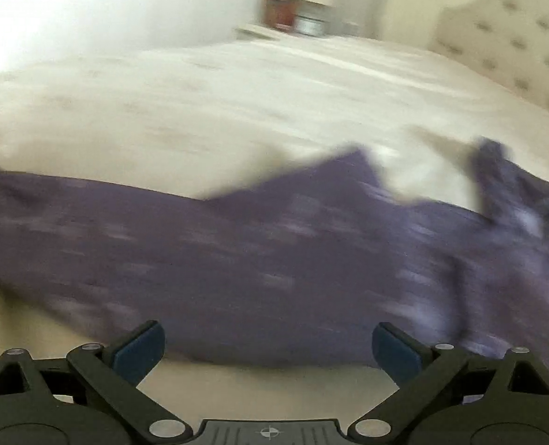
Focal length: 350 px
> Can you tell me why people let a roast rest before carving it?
Resting lets the meat hold on to more of its juices when it is cut.
> Find the depth of pixel (503, 313). Measure in inches. Roughly is fine.
Approximately 10 inches.
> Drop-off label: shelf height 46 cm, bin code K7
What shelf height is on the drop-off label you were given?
The shelf height on the label is 46 cm.
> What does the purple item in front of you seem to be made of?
It seems to be made of soft fabric.
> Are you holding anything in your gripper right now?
No, the gripper is open and doesn't seem to be holding anything.
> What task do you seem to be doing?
Handling or folding laundry
> Camera distance of the spot at (309, 24) (inches)? Roughly is fine.
About 56 inches.
> I'm trying to figure out how much farther back the bed at (180, 99) is than the shirt at (189, 262). Any idea (inches)? Roughly is fine.
Estimated 8 inches.
